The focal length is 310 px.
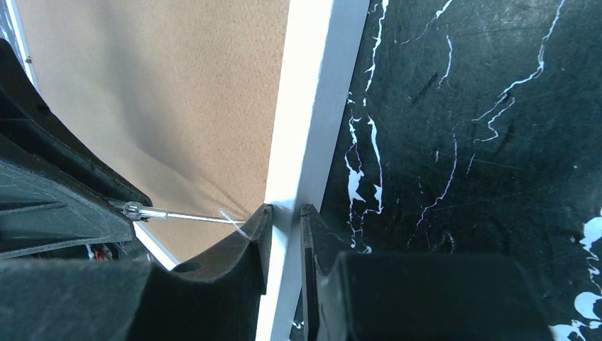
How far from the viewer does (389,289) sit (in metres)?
0.032

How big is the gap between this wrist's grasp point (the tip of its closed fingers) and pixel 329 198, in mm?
24

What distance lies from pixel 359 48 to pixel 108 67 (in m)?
0.217

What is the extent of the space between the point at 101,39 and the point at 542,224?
0.301 m

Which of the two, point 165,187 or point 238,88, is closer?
point 238,88

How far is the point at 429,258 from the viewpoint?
1.34 inches

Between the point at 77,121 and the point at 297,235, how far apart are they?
32.3cm

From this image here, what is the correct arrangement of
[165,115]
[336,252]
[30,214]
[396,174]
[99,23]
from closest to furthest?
[336,252] → [396,174] → [30,214] → [165,115] → [99,23]

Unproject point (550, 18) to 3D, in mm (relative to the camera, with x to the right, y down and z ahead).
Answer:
(70, -44, 86)

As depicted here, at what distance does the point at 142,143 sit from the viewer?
0.240 meters

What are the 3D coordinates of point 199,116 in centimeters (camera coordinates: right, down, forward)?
(-5.9, -3.3, 17.8)

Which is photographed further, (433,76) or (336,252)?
(433,76)

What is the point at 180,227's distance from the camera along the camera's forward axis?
239 millimetres

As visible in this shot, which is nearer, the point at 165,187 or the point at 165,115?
the point at 165,115

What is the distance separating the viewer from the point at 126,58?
0.216 metres

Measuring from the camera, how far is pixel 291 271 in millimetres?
164

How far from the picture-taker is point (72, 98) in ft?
1.091

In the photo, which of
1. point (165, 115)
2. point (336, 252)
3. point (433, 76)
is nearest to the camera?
point (336, 252)

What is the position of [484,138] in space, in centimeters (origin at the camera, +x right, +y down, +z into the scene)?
(6.3, -1.2, 10.5)

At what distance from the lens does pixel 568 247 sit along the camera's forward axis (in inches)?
3.90

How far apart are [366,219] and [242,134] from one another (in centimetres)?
7.5

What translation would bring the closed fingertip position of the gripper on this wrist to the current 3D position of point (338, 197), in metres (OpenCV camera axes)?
(0.027, -0.006, 0.005)

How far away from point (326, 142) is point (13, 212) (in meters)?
0.155

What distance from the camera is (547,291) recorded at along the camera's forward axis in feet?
0.349

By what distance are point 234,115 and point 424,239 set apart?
0.353 ft

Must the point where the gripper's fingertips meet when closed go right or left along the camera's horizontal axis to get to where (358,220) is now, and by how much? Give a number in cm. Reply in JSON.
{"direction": "right", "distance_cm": 3.6}

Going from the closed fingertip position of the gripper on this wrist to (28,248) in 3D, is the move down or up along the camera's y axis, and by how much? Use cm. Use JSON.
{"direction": "down", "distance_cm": 2.1}
